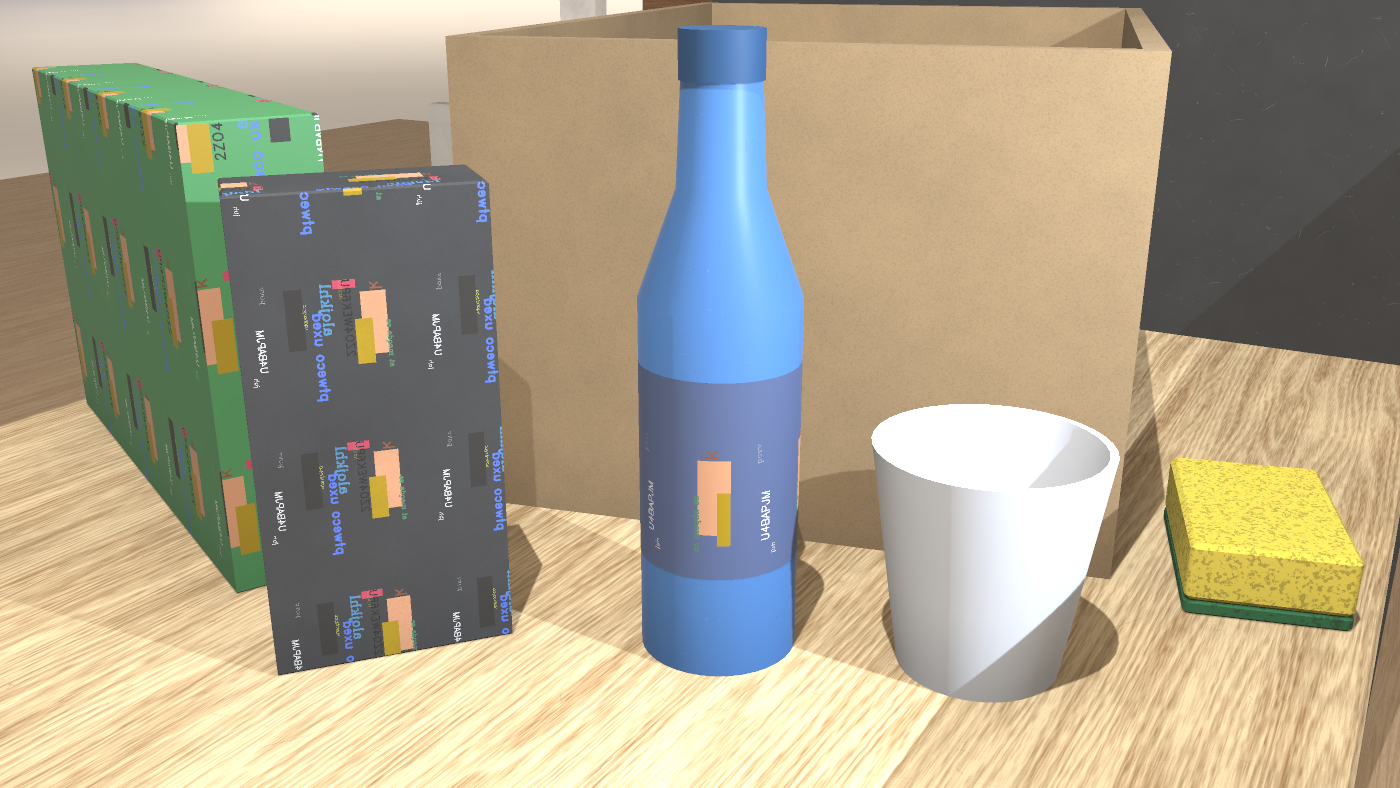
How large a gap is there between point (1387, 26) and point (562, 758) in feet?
3.161

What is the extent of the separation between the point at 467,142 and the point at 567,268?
0.234ft

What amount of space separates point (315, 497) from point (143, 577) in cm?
14.3

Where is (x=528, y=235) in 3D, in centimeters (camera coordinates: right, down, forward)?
(-7.7, -7.1, 57.9)

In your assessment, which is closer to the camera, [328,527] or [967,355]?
[328,527]

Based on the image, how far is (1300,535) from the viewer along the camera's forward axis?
0.522 m

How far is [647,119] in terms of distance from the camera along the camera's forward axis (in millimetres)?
546

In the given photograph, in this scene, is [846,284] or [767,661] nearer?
[767,661]

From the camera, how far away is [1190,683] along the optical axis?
0.474 meters

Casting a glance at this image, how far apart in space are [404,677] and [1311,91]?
3.112 feet

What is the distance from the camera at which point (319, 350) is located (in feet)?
1.463

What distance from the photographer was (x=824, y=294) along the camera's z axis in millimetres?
549

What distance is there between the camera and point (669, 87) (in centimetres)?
53.9

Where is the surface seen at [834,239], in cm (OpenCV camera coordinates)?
(5.7, -6.5, 54.0)

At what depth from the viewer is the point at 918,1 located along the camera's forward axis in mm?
1237

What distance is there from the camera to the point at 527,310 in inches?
23.28

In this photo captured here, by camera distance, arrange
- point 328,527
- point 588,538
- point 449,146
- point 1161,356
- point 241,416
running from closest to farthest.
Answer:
point 328,527
point 241,416
point 588,538
point 1161,356
point 449,146
